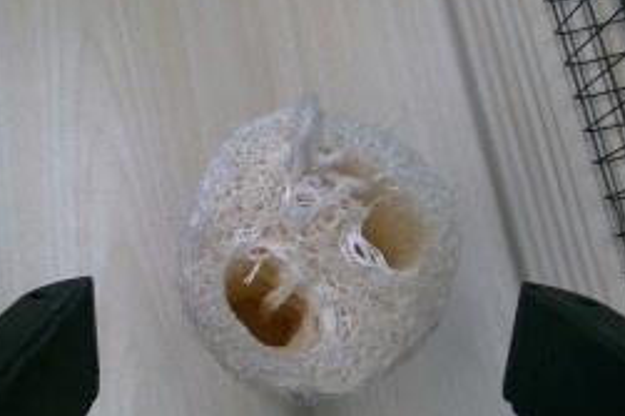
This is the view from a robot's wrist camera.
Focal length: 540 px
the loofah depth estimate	115 mm
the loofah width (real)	57 mm
